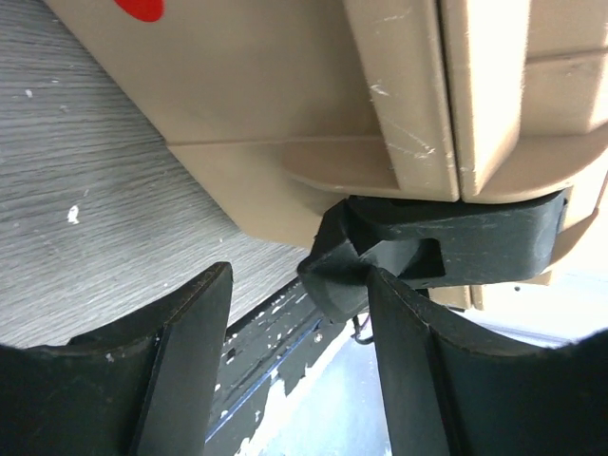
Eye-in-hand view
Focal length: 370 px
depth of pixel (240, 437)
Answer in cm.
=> ~31.1 centimetres.
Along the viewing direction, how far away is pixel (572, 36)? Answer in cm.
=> ~9.5 centimetres.
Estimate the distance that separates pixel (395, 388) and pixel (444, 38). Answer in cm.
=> ~9.0 centimetres.
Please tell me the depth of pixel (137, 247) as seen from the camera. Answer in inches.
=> ~8.4 inches.
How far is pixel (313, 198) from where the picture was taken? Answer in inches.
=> ~7.5 inches.
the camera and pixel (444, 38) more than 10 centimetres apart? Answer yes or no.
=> No.
